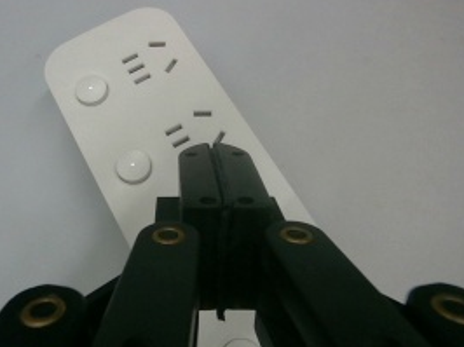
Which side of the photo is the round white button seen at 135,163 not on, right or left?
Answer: right
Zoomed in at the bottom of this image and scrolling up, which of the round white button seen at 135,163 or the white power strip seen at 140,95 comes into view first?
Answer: the round white button
